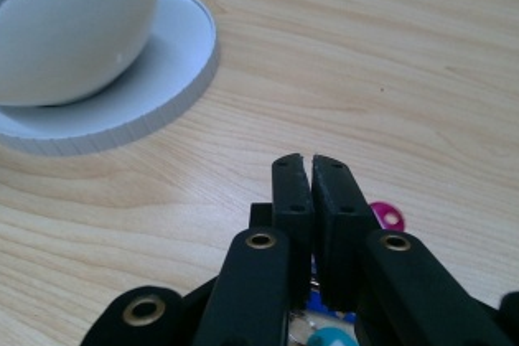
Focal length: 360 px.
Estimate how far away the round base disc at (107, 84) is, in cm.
22.4
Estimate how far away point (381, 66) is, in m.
0.247
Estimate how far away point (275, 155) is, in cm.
20.5
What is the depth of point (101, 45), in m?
0.171
